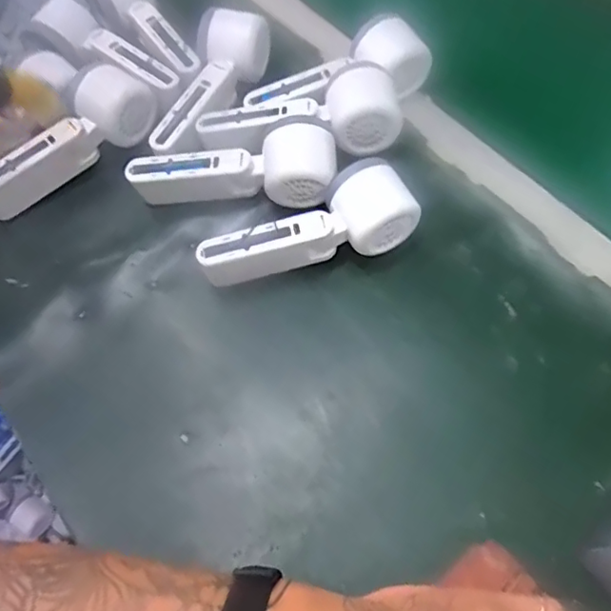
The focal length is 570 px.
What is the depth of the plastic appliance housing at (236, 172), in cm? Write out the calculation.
Edges: (136, 191), (335, 143)
Physical size parallel to the image plane ≈ 16.2 cm
Size in pixels = √((335 - 136)² + (191 - 143)²) = 205 px
Distance from the camera = focal length · physical size / size in pixels = 570 · 16.2 / 205 = 45.0 cm
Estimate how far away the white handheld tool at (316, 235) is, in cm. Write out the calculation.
Edges: (214, 286), (406, 187)
Physical size parallel to the image plane ≈ 16.3 cm
Size in pixels = √((406 - 214)² + (286 - 187)²) = 216 px
Distance from the camera = focal length · physical size / size in pixels = 570 · 16.3 / 216 = 43.0 cm
